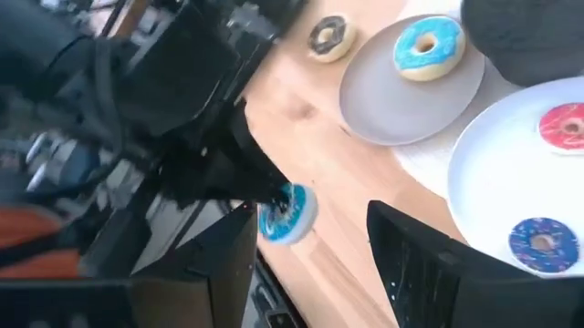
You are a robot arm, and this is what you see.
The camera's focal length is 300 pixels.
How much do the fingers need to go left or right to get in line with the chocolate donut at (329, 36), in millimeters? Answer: Right by 52 mm.
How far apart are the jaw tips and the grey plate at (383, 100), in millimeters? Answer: Around 343 mm.
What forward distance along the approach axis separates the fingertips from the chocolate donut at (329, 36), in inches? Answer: Around 16.9 in.
